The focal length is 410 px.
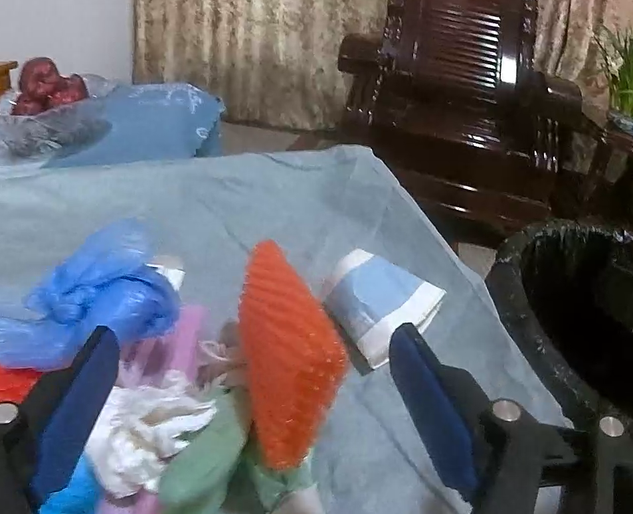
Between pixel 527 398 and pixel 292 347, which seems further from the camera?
pixel 527 398

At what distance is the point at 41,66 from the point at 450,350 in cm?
66.2

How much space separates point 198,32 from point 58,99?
1808 millimetres

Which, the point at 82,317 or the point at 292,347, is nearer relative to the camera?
the point at 292,347

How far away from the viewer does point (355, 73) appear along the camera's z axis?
1245mm

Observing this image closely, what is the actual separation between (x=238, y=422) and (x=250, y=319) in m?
0.051

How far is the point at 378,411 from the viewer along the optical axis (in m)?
0.248

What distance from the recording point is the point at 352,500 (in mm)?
196

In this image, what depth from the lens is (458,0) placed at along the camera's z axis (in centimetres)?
147.5

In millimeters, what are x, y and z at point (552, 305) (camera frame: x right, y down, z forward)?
(299, 66, 448)

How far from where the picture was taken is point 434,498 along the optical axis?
199 millimetres

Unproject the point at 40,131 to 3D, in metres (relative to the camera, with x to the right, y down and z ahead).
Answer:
(-0.402, -0.180, 0.476)

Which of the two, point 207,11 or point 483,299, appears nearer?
point 483,299

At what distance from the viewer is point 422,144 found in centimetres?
125.6

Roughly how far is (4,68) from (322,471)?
4.934ft

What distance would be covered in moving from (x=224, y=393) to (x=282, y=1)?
7.063 ft

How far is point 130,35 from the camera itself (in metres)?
2.034

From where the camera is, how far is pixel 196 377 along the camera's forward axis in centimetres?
23.3

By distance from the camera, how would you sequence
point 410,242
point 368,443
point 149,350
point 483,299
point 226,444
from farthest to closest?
1. point 410,242
2. point 483,299
3. point 149,350
4. point 368,443
5. point 226,444

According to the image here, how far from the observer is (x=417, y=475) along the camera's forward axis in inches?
8.30

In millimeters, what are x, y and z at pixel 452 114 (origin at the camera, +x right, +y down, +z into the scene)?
(554, -546, 1487)

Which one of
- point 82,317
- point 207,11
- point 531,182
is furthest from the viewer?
point 207,11

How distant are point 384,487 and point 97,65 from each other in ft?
7.874
